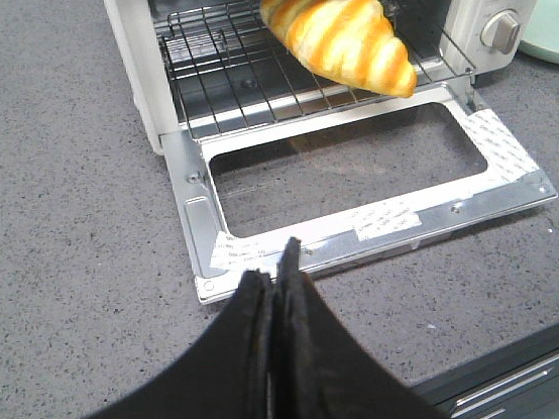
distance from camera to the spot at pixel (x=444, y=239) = 40.4 cm
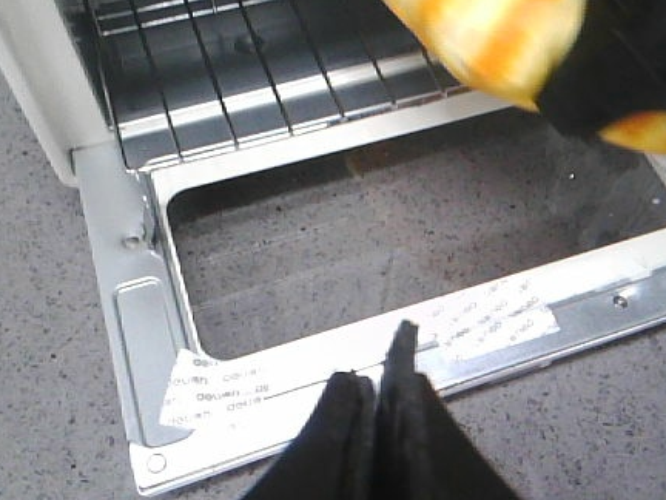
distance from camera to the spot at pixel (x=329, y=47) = 38.7 cm
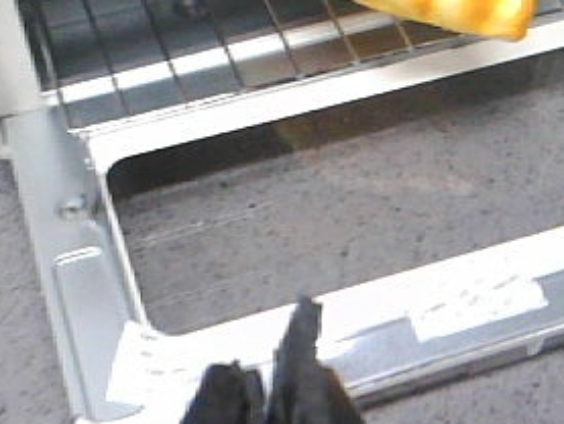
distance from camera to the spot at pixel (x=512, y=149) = 45.4 cm
